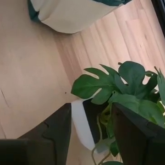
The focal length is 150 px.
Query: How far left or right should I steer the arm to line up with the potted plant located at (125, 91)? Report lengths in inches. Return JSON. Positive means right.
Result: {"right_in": 1.3}
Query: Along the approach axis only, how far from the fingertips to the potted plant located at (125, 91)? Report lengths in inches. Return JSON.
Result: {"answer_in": 1.3}
